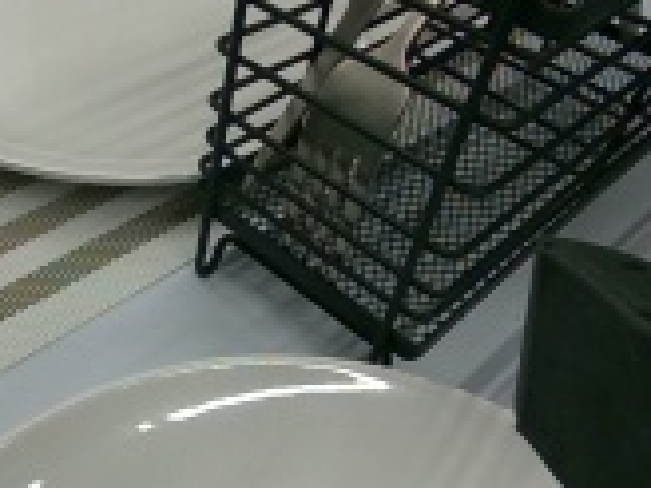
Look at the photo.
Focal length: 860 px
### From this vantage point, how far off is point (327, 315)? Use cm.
It's roughly 26.4 centimetres from the lens.

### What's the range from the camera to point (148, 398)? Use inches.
That's 7.9 inches.

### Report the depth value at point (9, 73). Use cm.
31.2 centimetres.

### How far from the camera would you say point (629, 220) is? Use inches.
Depth: 13.0 inches.

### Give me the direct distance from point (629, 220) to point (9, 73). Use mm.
Around 233 millimetres, point to point.

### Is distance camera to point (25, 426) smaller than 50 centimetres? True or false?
True

